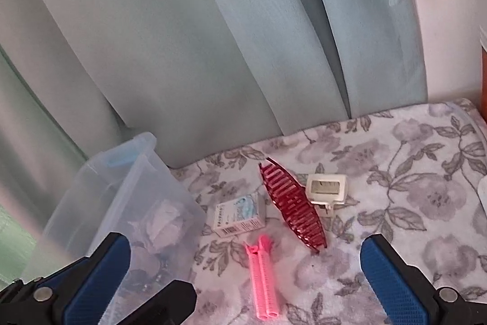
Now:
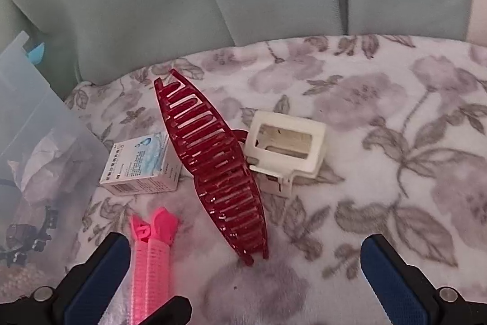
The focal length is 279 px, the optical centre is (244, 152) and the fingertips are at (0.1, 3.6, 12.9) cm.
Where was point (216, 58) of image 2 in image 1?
[272, 144]
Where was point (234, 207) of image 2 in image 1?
[305, 224]
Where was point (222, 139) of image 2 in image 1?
[295, 190]
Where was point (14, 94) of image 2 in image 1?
[155, 174]
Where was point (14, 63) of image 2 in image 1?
[150, 153]
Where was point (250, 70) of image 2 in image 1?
[295, 150]
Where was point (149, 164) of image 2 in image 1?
[249, 212]
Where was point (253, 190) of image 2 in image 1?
[314, 213]
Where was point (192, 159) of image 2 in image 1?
[281, 202]
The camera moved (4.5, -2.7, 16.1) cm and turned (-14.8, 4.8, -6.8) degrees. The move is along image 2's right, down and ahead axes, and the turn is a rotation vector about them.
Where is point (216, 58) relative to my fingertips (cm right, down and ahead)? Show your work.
Same point in image 1: (272, 144)
Lens distortion: small
With the camera's turn undone = (272, 144) rotated by (14.8, -4.8, 6.8) degrees = (254, 72)
Parallax in x = 254 − 216 = 38 px
Pixels from centre = 254 − 244 = 10 px
Depth = (focal length × move right − pixels from centre × move ahead) / parallax = (279 × 4.5 − 10 × 16.1) / 38 = (1255.5 − 161) / 38 = 1094.5 / 38 = 28.8 cm
Right of the camera ≈ -3.0 cm
Down from the camera ≈ -10.3 cm
From the fingertips = (right, down, depth) − fingertips = (-3.0, -10.3, 28.8) − (0.1, 3.6, 12.9) = (-3.1, -13.9, 15.9) cm
Between the fingers? no
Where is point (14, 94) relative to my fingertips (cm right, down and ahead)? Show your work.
Same point in image 1: (155, 174)
Lens distortion: too large to triangulate
Depth by eye ≈ 16.4 cm
Right of the camera ≈ -18.6 cm
Down from the camera ≈ -4.7 cm
From the fingertips = (right, down, depth) − fingertips = (-18.6, -4.7, 16.4) − (0.1, 3.6, 12.9) = (-18.7, -8.3, 3.5) cm
Between the fingers? no
